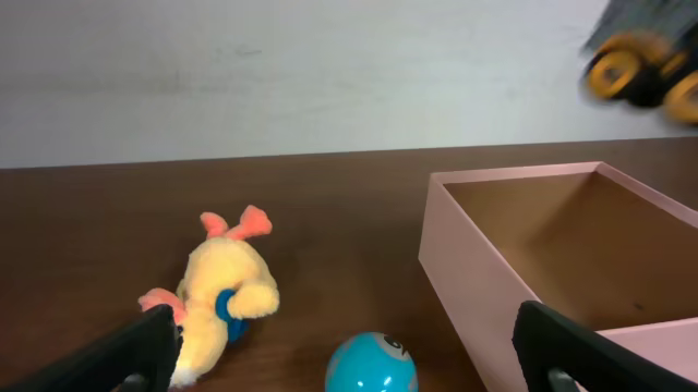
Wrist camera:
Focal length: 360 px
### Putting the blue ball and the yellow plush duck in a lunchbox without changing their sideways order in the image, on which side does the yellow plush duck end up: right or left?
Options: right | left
left

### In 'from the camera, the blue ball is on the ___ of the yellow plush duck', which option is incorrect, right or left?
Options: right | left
left

